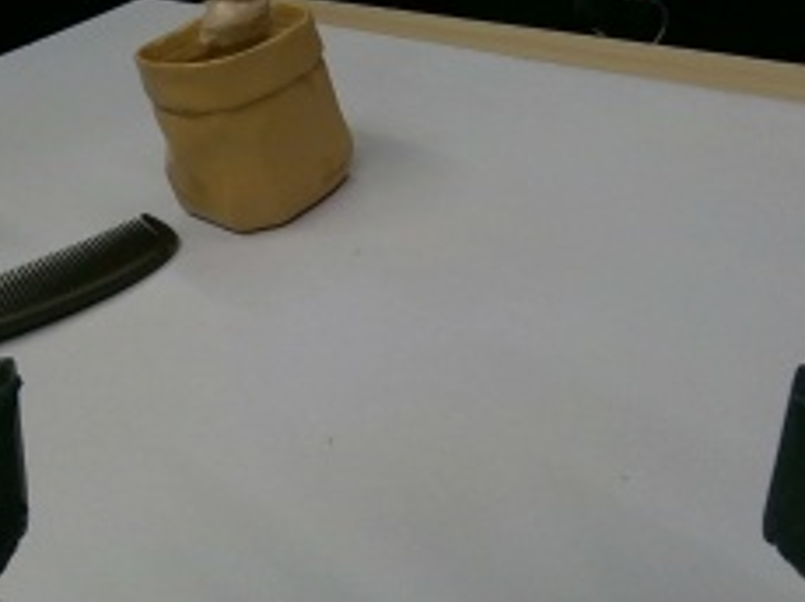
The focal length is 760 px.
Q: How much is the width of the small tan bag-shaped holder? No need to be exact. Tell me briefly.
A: Somewhere near 3 in.
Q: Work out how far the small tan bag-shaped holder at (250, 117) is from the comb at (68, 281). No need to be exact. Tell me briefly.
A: Just about 4 in.
